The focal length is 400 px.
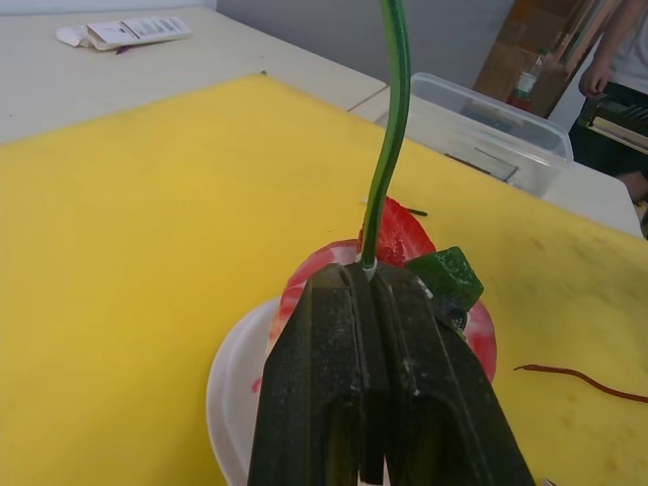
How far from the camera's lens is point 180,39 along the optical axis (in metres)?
0.559

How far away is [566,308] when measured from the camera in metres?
0.281

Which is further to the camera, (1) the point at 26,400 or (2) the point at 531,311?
(2) the point at 531,311

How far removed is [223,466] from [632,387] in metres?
0.244

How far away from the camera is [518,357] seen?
0.758 feet

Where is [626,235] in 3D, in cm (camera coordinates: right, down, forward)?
(31.9, -0.7, 40.8)

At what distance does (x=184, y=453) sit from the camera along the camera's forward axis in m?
0.149

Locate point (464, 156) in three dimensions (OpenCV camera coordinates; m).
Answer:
(0.166, -0.099, 0.457)

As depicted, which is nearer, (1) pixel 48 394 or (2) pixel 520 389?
(1) pixel 48 394

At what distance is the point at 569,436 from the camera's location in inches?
7.84

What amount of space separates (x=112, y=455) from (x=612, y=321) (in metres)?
0.319

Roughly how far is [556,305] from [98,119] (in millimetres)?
375

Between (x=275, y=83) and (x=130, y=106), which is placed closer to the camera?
(x=130, y=106)

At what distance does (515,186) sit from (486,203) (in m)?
0.083

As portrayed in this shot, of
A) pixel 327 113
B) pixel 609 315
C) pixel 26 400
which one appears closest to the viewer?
pixel 26 400

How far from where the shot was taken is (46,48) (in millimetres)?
423

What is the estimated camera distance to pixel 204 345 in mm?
186

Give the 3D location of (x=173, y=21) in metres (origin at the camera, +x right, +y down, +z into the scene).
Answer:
(-0.206, -0.313, 0.562)

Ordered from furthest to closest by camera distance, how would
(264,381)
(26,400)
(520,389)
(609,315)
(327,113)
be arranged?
(327,113) > (609,315) > (520,389) > (26,400) > (264,381)

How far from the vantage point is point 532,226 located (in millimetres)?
363

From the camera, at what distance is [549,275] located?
1.010 feet

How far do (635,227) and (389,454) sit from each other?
1.735 ft

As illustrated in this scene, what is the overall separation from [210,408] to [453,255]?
0.105 meters
